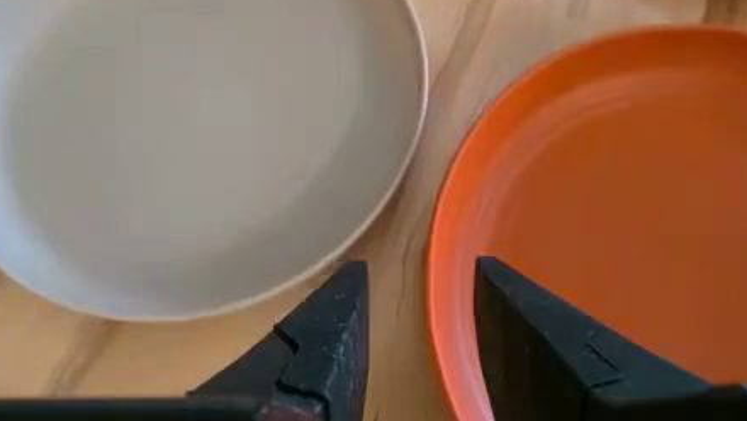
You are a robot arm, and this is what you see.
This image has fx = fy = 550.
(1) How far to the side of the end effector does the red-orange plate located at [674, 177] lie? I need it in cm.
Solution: Right 10.8 centimeters.
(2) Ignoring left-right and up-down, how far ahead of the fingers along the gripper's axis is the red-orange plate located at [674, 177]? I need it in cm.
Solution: 10.7 centimeters.
